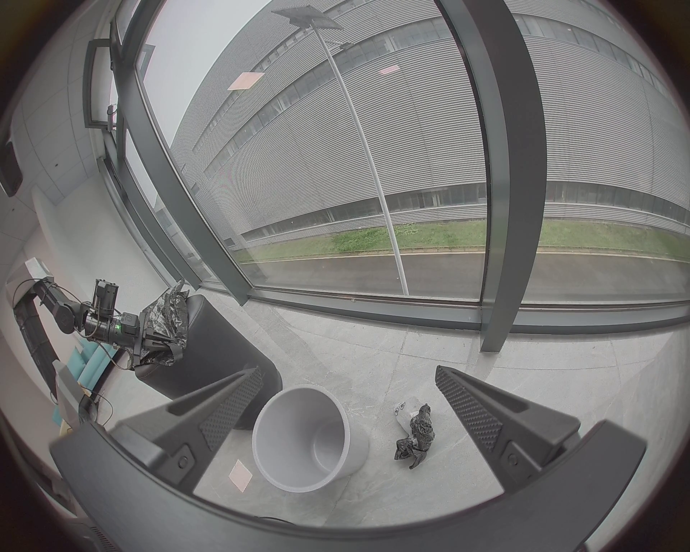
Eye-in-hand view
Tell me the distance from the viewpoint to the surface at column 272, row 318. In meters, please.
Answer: It's roughly 1.030 meters from the lens.
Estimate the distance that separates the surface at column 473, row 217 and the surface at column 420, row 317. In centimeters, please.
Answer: 37.8 centimeters or so.
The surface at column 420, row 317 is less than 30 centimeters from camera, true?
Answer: no
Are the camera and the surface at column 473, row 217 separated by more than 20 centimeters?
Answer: yes
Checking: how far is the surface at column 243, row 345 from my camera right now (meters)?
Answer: 0.552 meters from the camera.
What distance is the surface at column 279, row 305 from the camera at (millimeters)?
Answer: Depth: 1108 millimeters.
